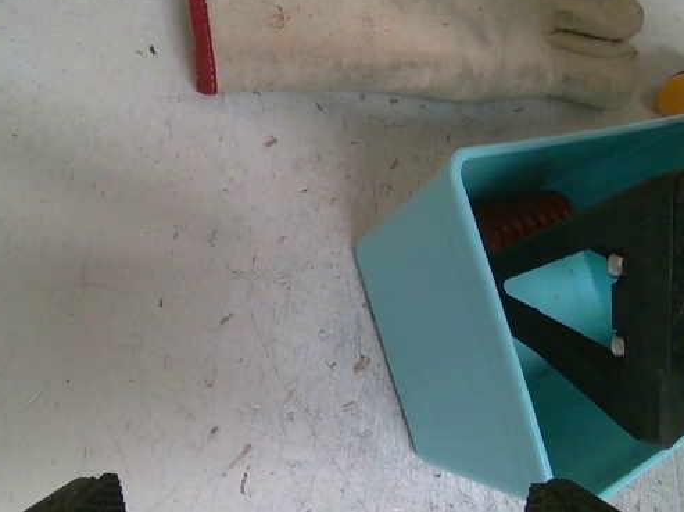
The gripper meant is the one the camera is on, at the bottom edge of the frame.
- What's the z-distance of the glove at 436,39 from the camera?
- About 9in
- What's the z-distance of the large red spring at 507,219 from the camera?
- About 8in
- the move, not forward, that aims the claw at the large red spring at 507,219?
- Right: 3in; up: 1in
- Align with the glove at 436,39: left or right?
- Right
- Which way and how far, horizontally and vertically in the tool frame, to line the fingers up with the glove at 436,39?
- Right: 2in; up: 3in
